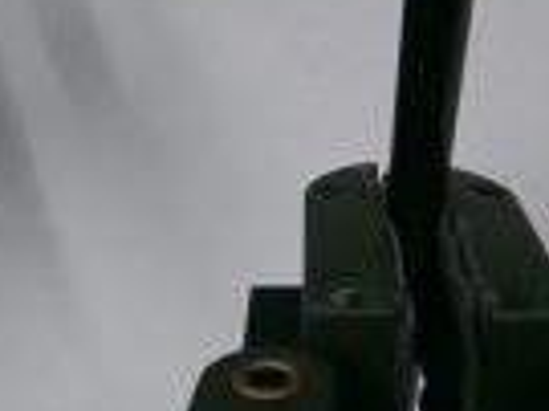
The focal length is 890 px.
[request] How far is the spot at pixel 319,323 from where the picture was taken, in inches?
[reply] Along the camera's viewing axis, the spot at pixel 319,323 is 3.2 inches out.
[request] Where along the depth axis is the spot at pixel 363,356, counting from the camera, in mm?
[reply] The camera is separated from the spot at pixel 363,356 by 80 millimeters.
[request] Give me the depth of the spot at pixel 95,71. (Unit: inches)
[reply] The camera is separated from the spot at pixel 95,71 by 14.8 inches.
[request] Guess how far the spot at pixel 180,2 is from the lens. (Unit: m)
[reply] Relative to the camera, the spot at pixel 180,2 sits at a depth of 0.387 meters.
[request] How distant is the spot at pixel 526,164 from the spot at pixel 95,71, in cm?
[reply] Straight-line distance, the spot at pixel 95,71 to the spot at pixel 526,164: 18.4 centimeters.
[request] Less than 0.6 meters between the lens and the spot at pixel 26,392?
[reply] Yep
